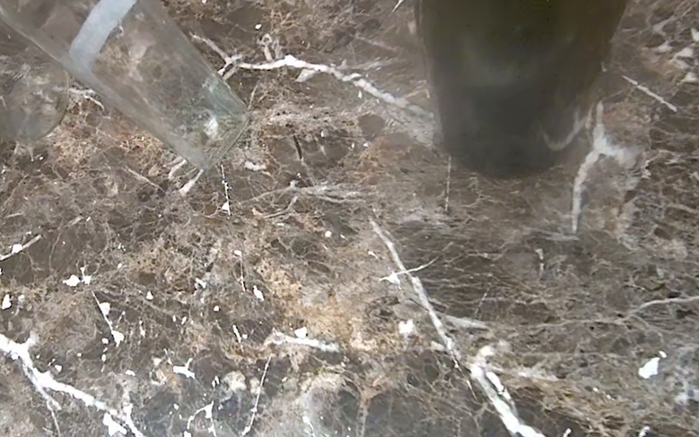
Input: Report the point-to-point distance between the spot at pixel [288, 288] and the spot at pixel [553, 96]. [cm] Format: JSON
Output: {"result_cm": 18.5}
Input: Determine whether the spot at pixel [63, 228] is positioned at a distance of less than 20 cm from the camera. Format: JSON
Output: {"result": false}
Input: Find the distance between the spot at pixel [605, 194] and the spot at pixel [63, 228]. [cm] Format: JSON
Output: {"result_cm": 35.5}
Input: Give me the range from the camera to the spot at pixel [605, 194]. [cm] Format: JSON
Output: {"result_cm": 33.6}
